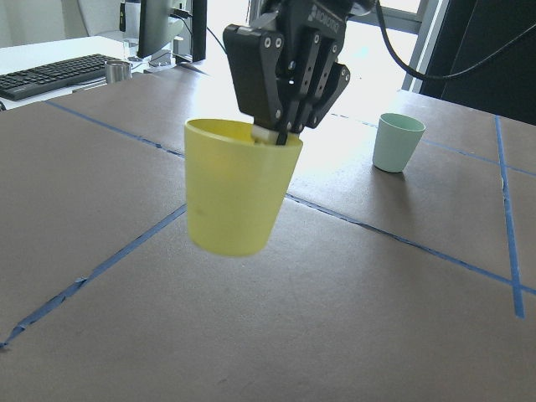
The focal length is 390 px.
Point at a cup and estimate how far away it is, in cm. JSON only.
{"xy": [237, 176], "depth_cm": 25.1}
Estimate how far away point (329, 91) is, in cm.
27.8
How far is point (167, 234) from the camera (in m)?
0.44
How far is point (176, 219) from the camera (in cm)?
46.8
